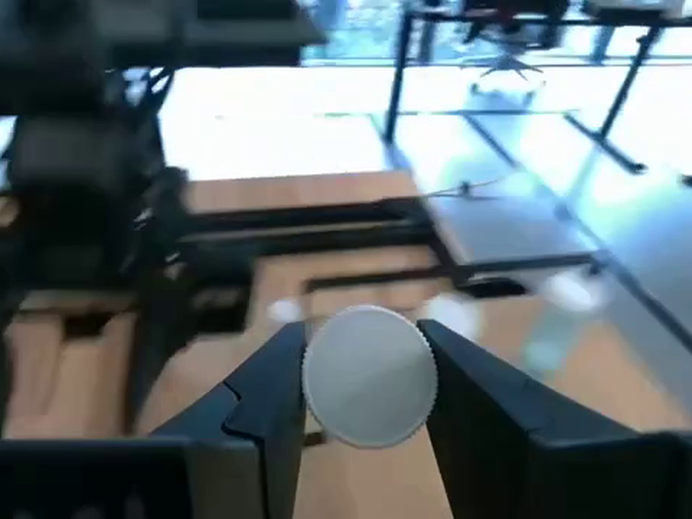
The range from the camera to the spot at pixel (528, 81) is 12.0 ft.
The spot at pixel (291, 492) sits 0.3 ft from the camera.
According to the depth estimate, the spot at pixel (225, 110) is 9.5 ft from the camera.
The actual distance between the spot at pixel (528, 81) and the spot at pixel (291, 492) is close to 13.4 ft.
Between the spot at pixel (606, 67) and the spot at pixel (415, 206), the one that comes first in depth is the spot at pixel (415, 206).
